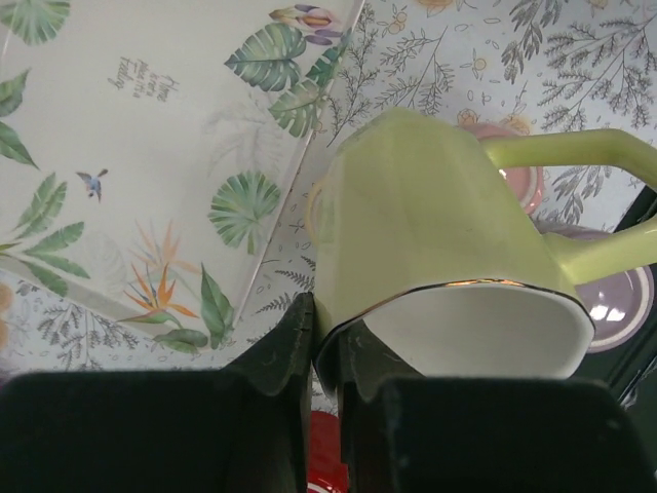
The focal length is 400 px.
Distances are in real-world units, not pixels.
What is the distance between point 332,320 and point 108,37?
372 millimetres

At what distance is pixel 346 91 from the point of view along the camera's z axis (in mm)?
341

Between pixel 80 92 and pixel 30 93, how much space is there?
50 mm

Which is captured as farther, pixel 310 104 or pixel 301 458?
pixel 310 104

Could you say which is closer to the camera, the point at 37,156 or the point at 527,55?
the point at 527,55

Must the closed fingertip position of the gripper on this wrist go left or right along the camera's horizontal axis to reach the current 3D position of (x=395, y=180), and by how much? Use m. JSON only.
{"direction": "right", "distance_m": 0.023}

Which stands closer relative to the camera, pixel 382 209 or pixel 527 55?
pixel 382 209

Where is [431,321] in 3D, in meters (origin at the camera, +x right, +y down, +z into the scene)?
(0.040, 0.028, 0.159)

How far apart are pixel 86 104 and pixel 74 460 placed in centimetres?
41.3

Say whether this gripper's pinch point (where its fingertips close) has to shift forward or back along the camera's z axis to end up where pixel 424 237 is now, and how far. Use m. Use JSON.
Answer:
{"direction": "back", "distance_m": 0.042}

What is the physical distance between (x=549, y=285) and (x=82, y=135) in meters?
0.401

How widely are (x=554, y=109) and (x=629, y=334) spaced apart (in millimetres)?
184

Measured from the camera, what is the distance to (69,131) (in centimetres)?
36.3

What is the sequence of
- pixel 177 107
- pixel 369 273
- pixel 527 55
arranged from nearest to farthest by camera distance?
1. pixel 369 273
2. pixel 527 55
3. pixel 177 107

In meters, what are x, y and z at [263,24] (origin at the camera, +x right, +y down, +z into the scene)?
(-0.056, -0.191, 0.335)

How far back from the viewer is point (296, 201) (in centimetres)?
35.7

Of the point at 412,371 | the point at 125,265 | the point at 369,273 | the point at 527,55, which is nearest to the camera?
the point at 412,371

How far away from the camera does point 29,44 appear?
0.357m

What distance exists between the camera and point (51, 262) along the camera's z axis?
383 mm

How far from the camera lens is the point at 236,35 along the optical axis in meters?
0.338

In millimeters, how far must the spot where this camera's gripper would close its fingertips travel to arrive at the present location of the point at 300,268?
216

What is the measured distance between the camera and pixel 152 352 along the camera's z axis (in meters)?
0.389

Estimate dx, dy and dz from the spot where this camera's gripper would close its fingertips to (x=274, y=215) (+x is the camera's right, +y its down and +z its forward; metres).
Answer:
(-0.047, -0.050, 0.207)

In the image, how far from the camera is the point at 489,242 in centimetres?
10.3

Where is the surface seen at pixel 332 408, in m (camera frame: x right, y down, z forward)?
(0.002, 0.149, 0.377)

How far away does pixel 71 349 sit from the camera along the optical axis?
397mm

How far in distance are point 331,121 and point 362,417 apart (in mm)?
318
